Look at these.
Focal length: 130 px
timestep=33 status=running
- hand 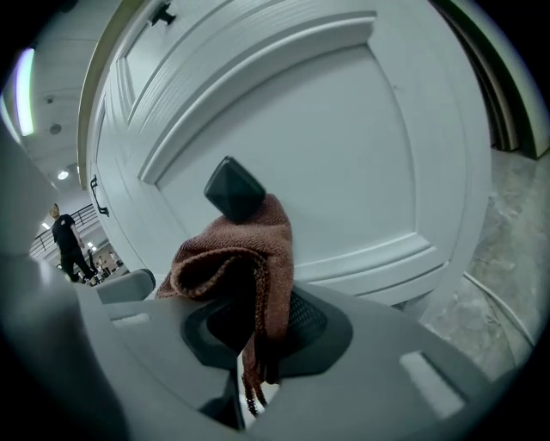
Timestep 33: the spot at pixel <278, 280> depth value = 8 cm
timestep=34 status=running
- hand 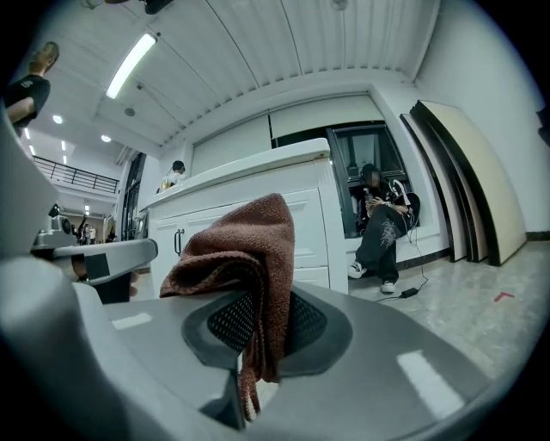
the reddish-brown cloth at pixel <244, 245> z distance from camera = 8 cm
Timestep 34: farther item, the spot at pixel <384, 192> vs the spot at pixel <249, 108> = the spot at pixel <249, 108>
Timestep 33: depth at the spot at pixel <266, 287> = 8 cm
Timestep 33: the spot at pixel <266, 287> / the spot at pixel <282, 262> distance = 2 cm
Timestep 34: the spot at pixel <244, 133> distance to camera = 201 cm
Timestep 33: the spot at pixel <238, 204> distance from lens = 9 cm
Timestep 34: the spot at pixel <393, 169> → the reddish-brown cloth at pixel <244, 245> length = 212 cm
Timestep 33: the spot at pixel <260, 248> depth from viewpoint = 8 cm
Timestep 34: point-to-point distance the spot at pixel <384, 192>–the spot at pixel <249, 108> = 238 cm
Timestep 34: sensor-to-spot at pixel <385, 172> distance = 135 cm
